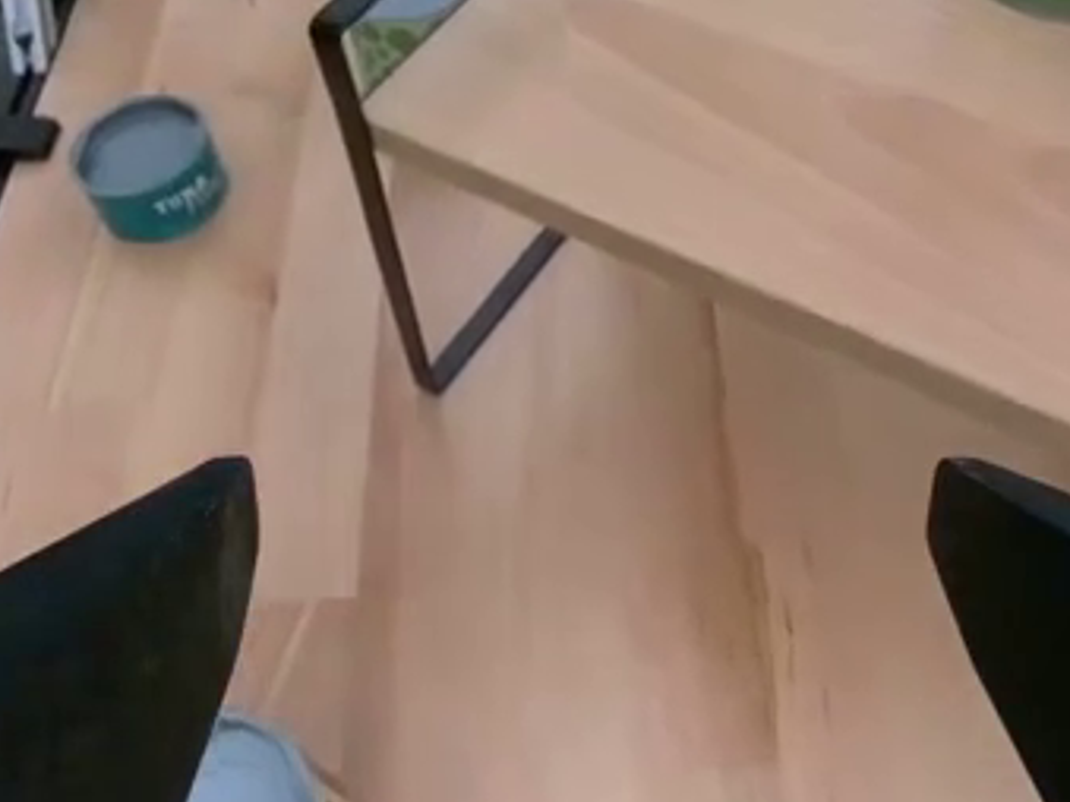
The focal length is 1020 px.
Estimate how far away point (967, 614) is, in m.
0.100
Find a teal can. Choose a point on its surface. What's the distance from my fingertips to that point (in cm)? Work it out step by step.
Where the fingertips would meet: at (612, 493), depth ≈ 10.9 cm
Teal can: at (146, 156), depth ≈ 46.0 cm
Forward = object depth - fingertip depth = 46.0 - 10.9 = 35.1 cm
Right of the fingertips ≈ -17.6 cm
Down from the fingertips ≈ -9.2 cm
Distance = sqrt(forward^2 + right^2 + down^2) = sqrt(35.1^2 + (-17.6)^2 + (-9.2)^2) = 40.3 cm
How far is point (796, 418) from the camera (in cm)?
38.3
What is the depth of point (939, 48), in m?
0.283
